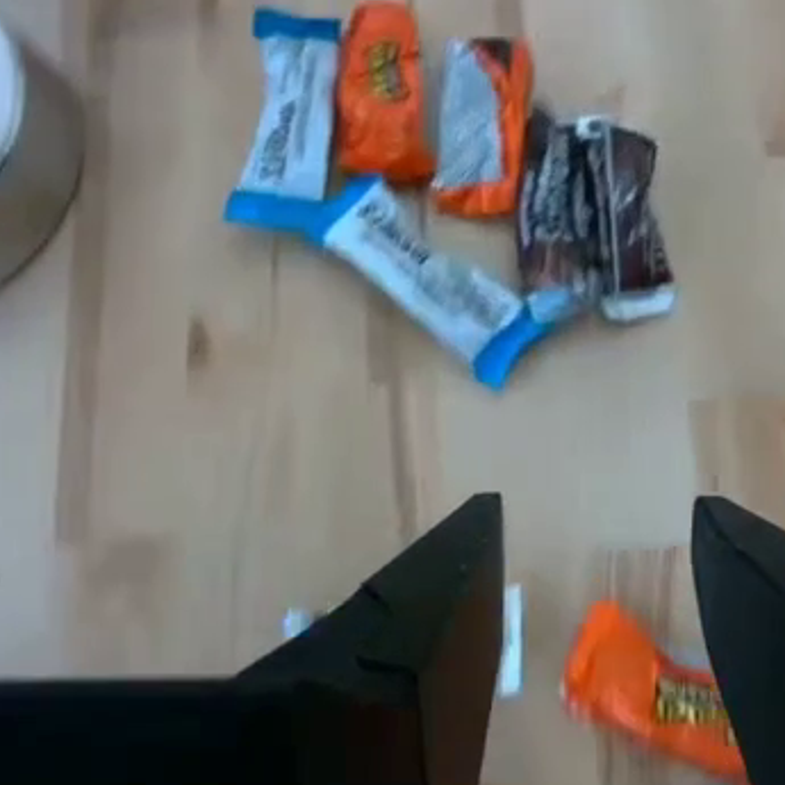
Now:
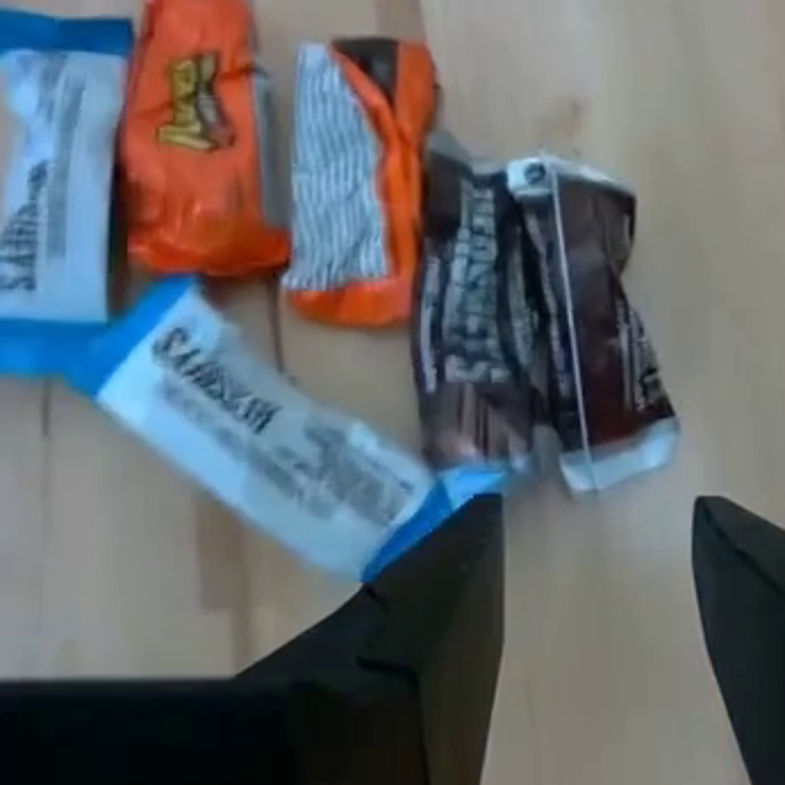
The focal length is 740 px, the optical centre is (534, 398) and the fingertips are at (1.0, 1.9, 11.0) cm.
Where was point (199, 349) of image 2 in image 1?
[384, 215]
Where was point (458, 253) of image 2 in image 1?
[544, 169]
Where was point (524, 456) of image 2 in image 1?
[581, 285]
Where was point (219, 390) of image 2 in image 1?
[396, 240]
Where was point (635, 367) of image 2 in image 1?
[651, 245]
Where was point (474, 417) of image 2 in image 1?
[552, 262]
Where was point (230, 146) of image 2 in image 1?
[406, 98]
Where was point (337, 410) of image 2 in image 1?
[466, 258]
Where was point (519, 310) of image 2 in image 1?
[580, 206]
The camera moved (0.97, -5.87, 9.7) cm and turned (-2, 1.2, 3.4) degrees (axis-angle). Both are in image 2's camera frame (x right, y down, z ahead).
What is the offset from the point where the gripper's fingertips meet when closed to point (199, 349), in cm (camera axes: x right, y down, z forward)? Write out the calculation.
Same point in image 1: (384, 215)
Lens distortion: small
With the camera's turn undone = (384, 215) rotated by (2, -1.2, -3.4) degrees = (355, 196)
Disparity in x = 355 - 199 = 156 px
Pixels from centre = 355 - 534 = -179 px
Depth = (focal length * move right - pixels from centre * move ahead) / disparity = (740 * 0.97 - (-179) * 9.7) / 156 = (717.8 - (-1736.3)) / 156 = 2454.1 / 156 = 15.7 cm
Right of the camera = (x - centre x) * depth / focal length = (199 - 534) * 15.7 / 740 = -7.1 cm
Down from the camera = (y - centre y) * depth / focal length = (349 - 398) * 15.7 / 740 = -1.0 cm
Offset = (right, down, depth) - fingertips = (-7.1, -1.0, 15.7) - (1.0, 1.9, 11.0) = (-8.1, -2.9, 4.7) cm
Is that point where the fingertips would close? no
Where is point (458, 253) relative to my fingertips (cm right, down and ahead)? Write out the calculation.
Same point in image 1: (544, 169)
Lens distortion: small
With the camera's turn undone = (544, 169) rotated by (2, -1.2, -3.4) degrees = (514, 141)
Disparity in y = 141 - 253 = -112 px
Pixels from centre = 141 - 398 = -257 px
Depth = (focal length * move down - pixels from centre * move ahead) / disparity = (740 * (-5.87) - (-257) * 9.7) / (-112) = (-4343.8 - (-2492.9)) / (-112) = -1850.9 / (-112) = 16.5 cm
Right of the camera = (x - centre x) * depth / focal length = (458 - 534) * 16.5 / 740 = -1.7 cm
Down from the camera = (y - centre y) * depth / focal length = (253 - 398) * 16.5 / 740 = -3.2 cm
Offset = (right, down, depth) - fingertips = (-1.7, -3.2, 16.5) - (1.0, 1.9, 11.0) = (-2.7, -5.1, 5.5) cm
Is that point where the fingertips would close? no
